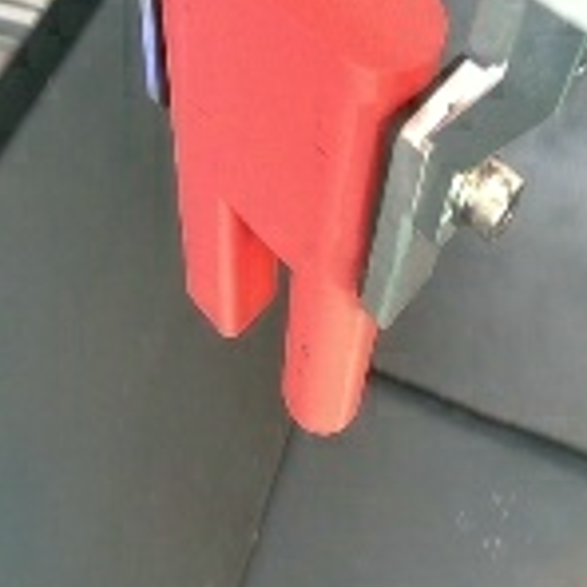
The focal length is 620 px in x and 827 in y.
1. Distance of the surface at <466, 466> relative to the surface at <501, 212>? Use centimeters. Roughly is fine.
Approx. 30 centimeters.
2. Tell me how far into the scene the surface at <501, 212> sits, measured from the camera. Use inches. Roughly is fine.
Approx. 4 inches.
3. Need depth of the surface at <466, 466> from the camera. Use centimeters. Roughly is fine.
Approx. 39 centimeters.
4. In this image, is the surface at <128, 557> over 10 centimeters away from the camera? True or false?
True.
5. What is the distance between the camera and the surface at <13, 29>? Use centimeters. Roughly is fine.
Approx. 64 centimeters.
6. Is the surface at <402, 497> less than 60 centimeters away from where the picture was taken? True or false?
True.
